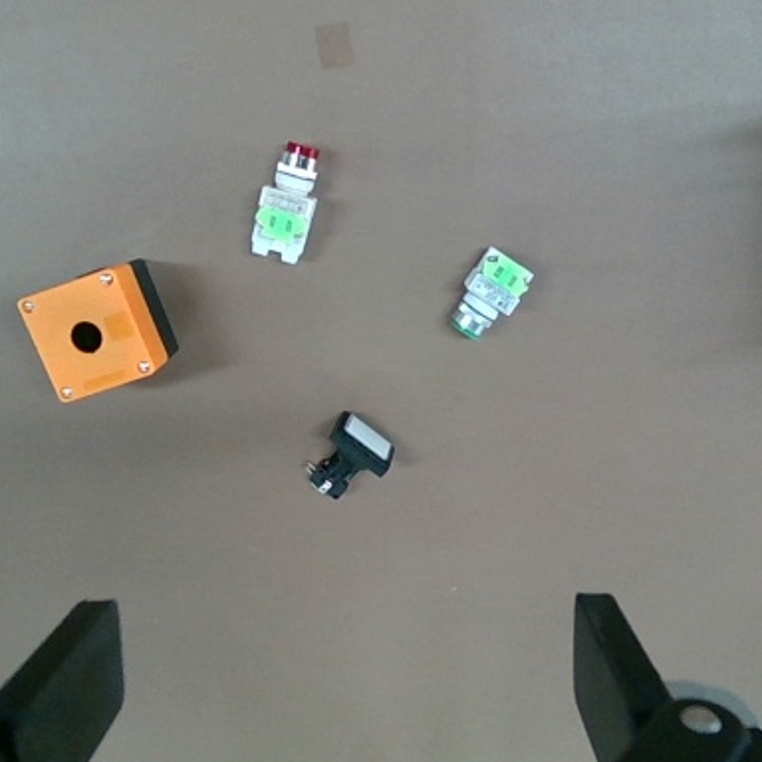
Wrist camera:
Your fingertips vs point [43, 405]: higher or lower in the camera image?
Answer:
The fingertips are lower in the camera image.
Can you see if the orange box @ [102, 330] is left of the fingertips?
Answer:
Yes.
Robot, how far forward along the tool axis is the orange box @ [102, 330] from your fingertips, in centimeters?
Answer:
35.9 cm in the pointing direction.
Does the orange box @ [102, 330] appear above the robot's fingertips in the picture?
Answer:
Yes.
